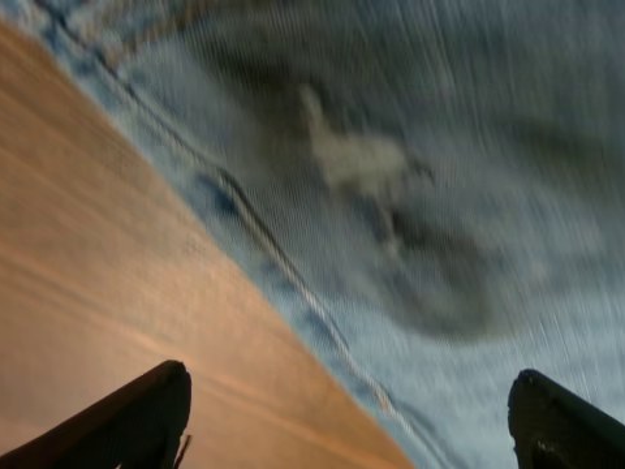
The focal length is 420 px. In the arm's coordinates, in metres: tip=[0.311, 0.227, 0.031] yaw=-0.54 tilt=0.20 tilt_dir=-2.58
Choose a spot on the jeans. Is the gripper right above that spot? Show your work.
Jeans: at (469, 168)
Spot straight below the gripper: (361, 270)
Offset right in the picture ~ 0.026 m
Offset up in the picture ~ 0.036 m
Picture right, in the arm's axes = (cos(yaw), sin(yaw)) = (cos(-0.54), sin(-0.54)) = (0.858, -0.514)
Picture up, in the arm's axes = (-sin(yaw), cos(yaw)) = (0.514, 0.858)
Move = offset right * picture right + offset up * picture up = 0.026 * (0.858, -0.514) + 0.036 * (0.514, 0.858) = (0.041, 0.018) m
New position = tip + move = (0.311, 0.227) + (0.041, 0.018) = (0.352, 0.245) m
Length of the move = sqrt(0.041**2 + 0.018**2) = 0.045 m
Lined up (within 0.02 m)? 0.045 >= 0.02, so no
